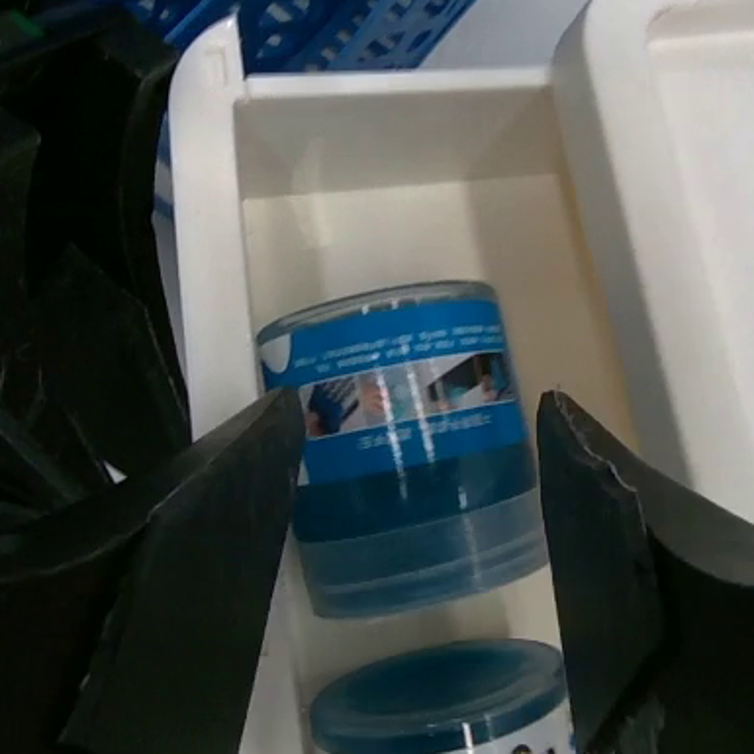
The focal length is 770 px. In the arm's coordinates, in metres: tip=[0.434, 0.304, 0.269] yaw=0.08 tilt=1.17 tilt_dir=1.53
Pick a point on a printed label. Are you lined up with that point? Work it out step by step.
Printed label: at (404, 388)
Spot straight below the gripper: (414, 410)
Gap right in the image ≈ -0.002 m
Gap up in the image ≈ 0.004 m
Image right, in the arm's axes = (cos(yaw), sin(yaw)) = (cos(0.08), sin(0.08)) = (0.997, 0.080)
Image up, in the arm's axes = (-sin(yaw), cos(yaw)) = (-0.080, 0.997)
Move = gap right × image right + gap up × image up = -0.002 × (0.997, 0.080) + 0.004 × (-0.080, 0.997) = (-0.002, 0.004) m
Target = tip + move = (0.434, 0.304) + (-0.002, 0.004) = (0.432, 0.308) m
Distance to move = √((-0.002)² + 0.004²) = 0.004 m
Lined up (within 0.02 m)? 0.004 < 0.02, so yes
